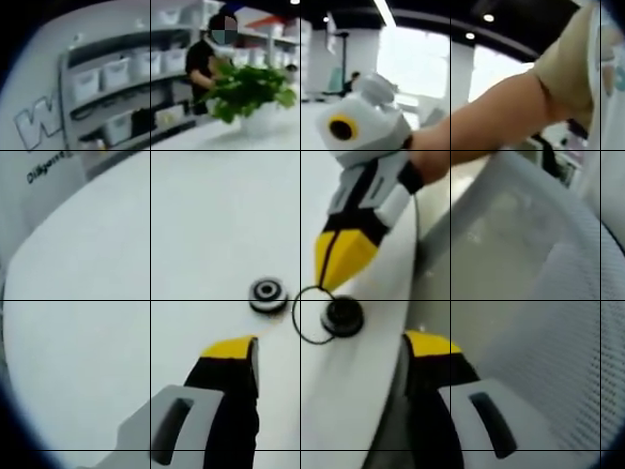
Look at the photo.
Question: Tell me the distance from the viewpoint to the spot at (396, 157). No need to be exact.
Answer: 173 millimeters

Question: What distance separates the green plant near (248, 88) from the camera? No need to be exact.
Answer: 638 millimeters

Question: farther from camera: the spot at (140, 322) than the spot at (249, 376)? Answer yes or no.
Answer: Yes

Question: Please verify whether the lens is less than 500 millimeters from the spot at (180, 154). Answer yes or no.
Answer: No

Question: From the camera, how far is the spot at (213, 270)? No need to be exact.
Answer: 276 millimeters

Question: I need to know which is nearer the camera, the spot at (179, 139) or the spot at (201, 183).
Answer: The spot at (201, 183)

